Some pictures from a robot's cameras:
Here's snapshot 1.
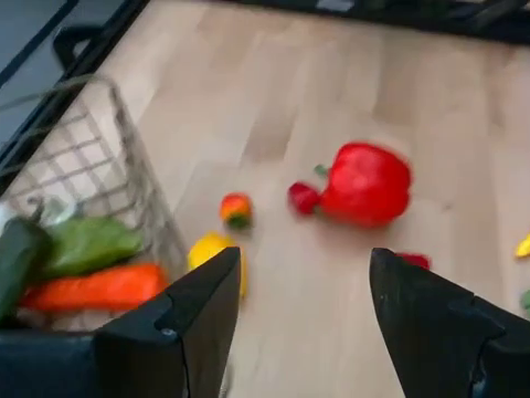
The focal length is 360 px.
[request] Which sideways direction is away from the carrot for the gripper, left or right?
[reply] Right
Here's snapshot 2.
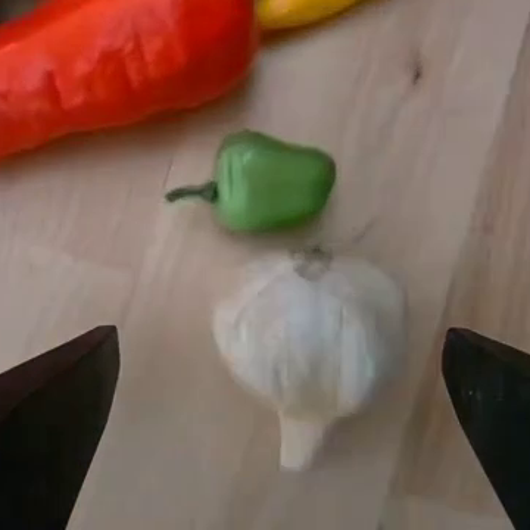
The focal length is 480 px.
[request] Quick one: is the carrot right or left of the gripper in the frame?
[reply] Left
